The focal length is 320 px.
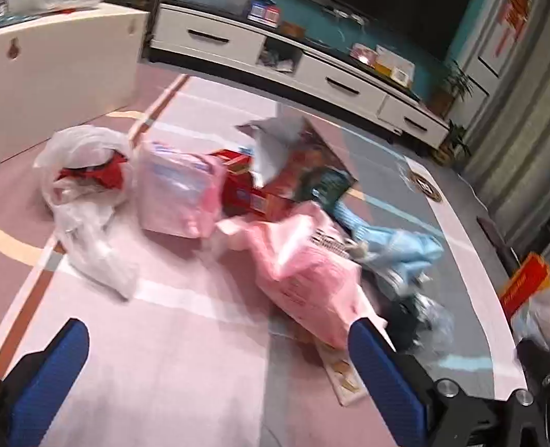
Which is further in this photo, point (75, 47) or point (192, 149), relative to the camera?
point (192, 149)

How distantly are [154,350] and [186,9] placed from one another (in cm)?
178.7

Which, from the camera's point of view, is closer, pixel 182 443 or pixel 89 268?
pixel 182 443

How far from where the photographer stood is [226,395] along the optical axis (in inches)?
6.31

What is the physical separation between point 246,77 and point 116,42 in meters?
1.636

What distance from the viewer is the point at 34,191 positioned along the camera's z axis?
194mm

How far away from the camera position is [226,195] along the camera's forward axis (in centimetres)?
23.9

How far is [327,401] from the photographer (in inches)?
7.15

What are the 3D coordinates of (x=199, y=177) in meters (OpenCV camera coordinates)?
(-0.046, -0.029, 0.190)

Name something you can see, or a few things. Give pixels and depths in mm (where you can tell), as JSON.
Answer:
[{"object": "red box", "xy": [256, 193]}, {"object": "pink tissue pack", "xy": [178, 191], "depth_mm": 187}, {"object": "pink wrapper", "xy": [307, 271], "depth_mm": 162}, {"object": "white box", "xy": [49, 69], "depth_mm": 195}, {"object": "clear plastic bag", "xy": [85, 204]}]

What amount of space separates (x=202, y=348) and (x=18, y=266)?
0.130 meters

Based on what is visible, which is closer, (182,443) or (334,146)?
(182,443)

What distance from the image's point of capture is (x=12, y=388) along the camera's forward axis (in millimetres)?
51

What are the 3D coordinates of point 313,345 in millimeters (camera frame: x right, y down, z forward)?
(29, 84, 209)

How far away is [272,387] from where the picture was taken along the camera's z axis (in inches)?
6.88

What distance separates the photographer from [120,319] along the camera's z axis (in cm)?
16.3

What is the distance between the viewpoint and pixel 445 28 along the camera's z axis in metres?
1.726

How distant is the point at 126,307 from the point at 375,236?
0.714ft
